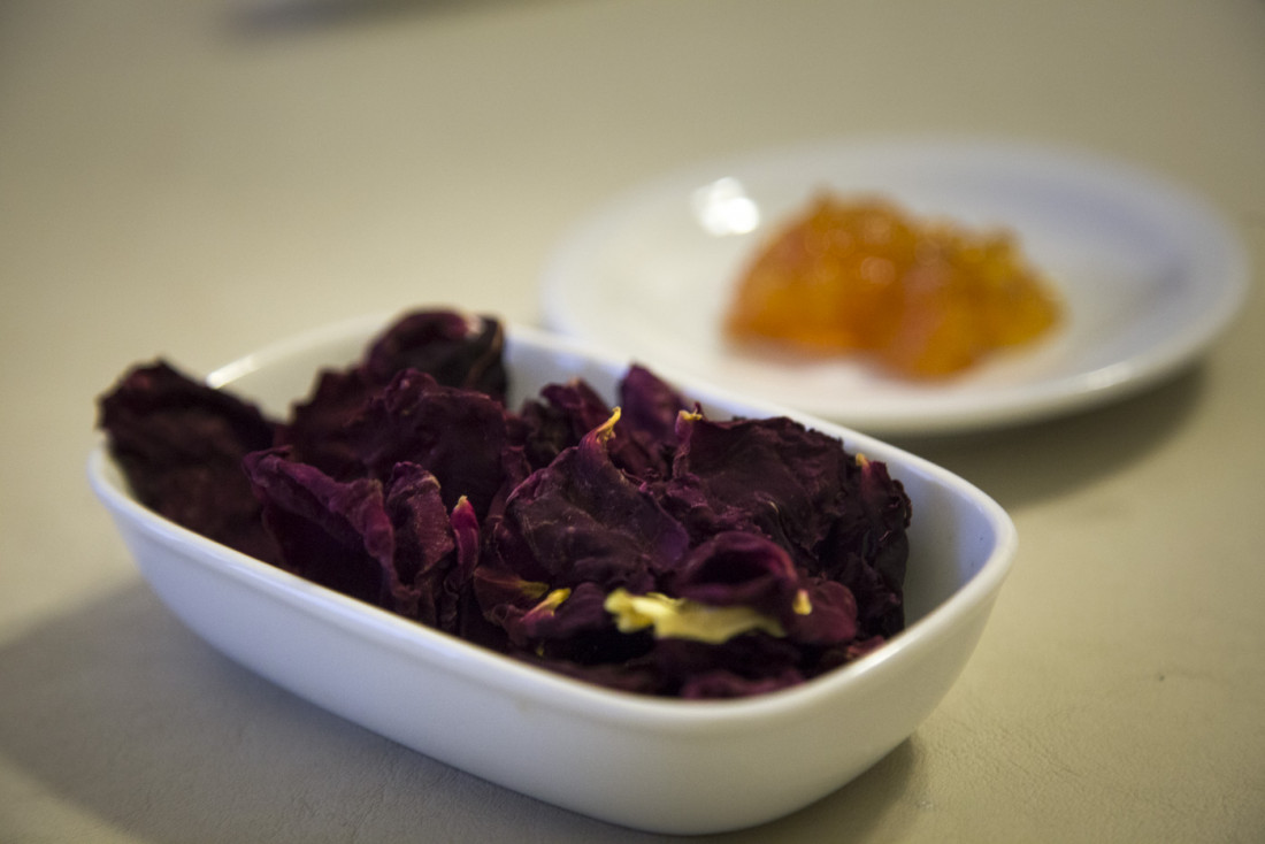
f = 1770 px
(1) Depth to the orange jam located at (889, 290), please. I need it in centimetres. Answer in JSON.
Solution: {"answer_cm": 34.4}
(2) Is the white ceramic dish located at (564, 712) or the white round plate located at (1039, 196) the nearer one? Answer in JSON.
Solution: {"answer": "white ceramic dish"}
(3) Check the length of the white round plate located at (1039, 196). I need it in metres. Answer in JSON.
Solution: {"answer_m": 0.143}
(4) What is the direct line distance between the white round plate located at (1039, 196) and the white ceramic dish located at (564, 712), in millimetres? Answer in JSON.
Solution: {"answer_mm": 217}
